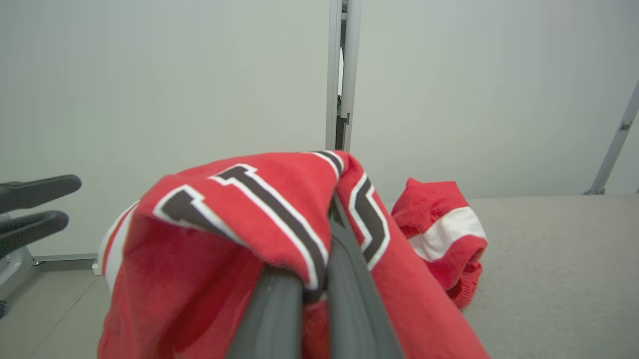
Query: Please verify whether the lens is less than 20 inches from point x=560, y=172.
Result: no
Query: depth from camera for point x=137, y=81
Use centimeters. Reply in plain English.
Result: From the lens, point x=137, y=81 is about 58.4 centimeters away.
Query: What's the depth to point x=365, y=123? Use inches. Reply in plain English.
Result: Seen from the camera, point x=365, y=123 lies at a depth of 28.5 inches.
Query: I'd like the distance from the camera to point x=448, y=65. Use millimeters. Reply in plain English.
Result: Point x=448, y=65 appears at a camera distance of 680 millimeters.
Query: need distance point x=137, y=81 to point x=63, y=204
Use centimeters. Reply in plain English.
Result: Between point x=137, y=81 and point x=63, y=204, the distance is 43.5 centimeters.
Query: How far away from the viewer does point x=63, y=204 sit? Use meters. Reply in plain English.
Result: Relative to the camera, point x=63, y=204 sits at a depth of 0.668 meters.
